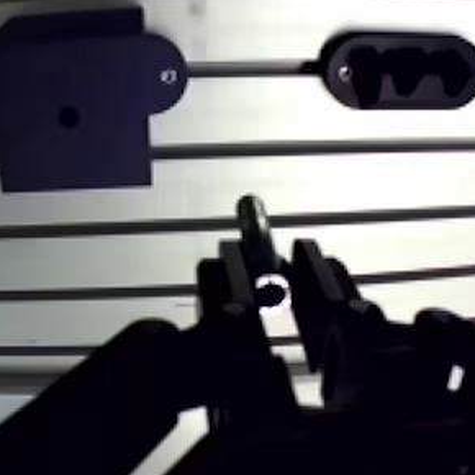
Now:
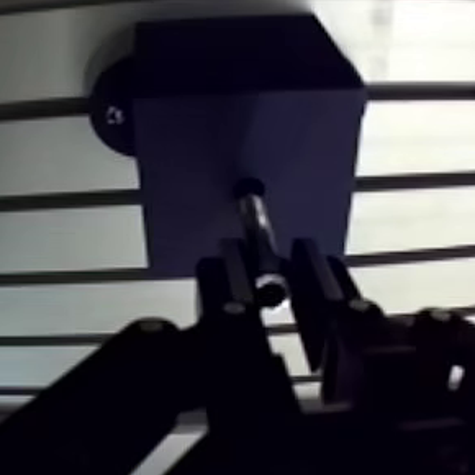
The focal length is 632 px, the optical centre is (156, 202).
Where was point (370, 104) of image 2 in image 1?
[191, 81]
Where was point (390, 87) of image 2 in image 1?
[215, 68]
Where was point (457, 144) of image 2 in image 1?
[280, 116]
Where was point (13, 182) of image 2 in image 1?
out of view
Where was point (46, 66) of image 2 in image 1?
out of view
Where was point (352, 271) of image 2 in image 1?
[204, 234]
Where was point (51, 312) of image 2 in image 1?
out of view
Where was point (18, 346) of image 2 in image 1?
out of view
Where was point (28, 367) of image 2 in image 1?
out of view
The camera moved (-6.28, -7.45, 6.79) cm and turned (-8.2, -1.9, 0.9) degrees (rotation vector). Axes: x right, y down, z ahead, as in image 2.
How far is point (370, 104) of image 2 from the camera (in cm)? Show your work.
Same point in image 1: (191, 81)
Lens distortion: too large to triangulate
Estimated depth ≈ 26.9 cm
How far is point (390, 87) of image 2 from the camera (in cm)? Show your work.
Same point in image 1: (215, 68)
Lens distortion: too large to triangulate
Estimated depth ≈ 27.0 cm
